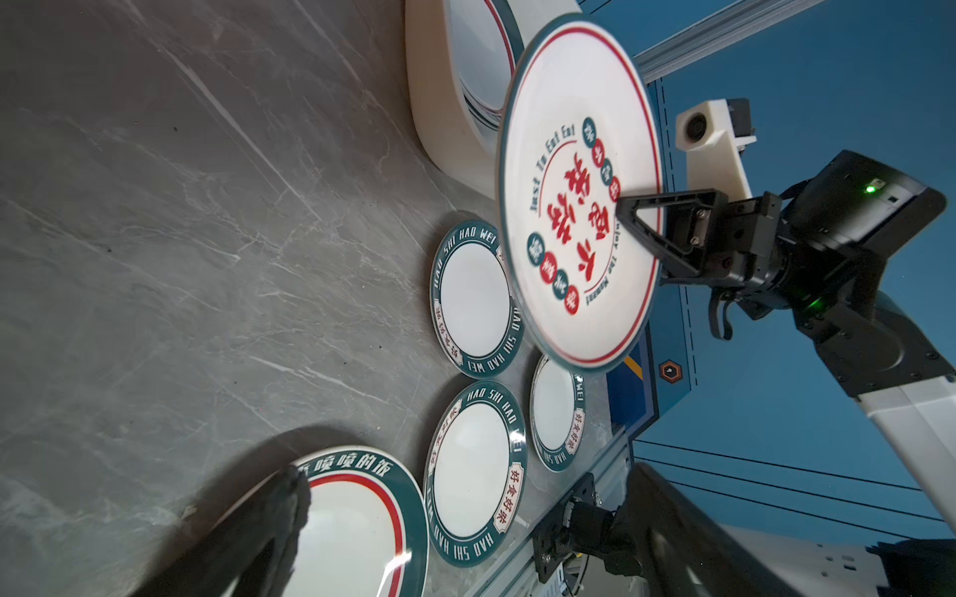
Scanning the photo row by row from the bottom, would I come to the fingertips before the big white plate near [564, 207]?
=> yes
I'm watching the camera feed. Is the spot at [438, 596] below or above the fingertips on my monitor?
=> below
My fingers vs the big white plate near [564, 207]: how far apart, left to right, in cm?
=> right 6.3 centimeters
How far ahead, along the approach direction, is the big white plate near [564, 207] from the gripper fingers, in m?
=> 0.145 meters
